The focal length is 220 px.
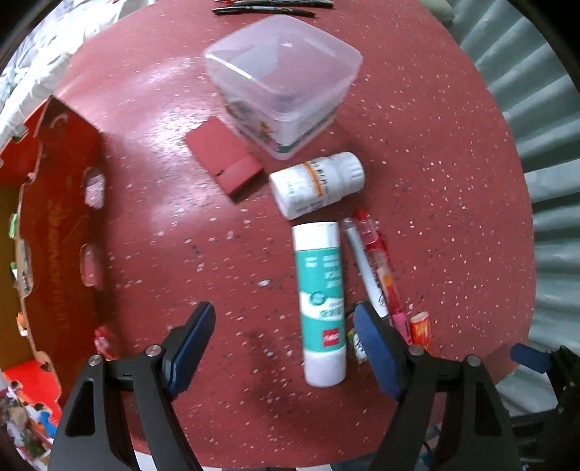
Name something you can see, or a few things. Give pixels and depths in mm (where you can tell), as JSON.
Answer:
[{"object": "white pill bottle", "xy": [317, 184], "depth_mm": 134}, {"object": "red speckled table", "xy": [416, 145], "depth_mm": 173}, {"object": "white pen", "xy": [364, 267], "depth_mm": 161}, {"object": "red cardboard carton", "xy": [54, 217]}, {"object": "clear lidded plastic container", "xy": [282, 80]}, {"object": "flat dark-red box", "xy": [224, 159], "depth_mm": 158}]

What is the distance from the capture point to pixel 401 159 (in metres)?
0.172

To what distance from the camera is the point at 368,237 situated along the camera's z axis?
16.5 cm

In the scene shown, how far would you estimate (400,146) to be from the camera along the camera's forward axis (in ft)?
0.564

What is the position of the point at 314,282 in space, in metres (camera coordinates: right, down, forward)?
(0.019, 0.022, 0.139)

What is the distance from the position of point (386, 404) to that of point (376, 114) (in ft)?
0.940

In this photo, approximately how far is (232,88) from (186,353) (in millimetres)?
137

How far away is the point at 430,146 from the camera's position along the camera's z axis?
0.174m

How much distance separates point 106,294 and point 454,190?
35.8 cm

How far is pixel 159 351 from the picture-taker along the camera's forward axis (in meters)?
0.069

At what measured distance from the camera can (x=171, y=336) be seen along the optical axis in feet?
0.263

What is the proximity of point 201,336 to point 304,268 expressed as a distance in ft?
0.252

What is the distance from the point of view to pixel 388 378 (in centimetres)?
6.7

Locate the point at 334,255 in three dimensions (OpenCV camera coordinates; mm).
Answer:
(32, 5, 140)

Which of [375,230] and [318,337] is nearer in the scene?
[318,337]

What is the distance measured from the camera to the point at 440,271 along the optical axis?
171 millimetres

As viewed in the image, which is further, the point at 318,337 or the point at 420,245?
the point at 420,245
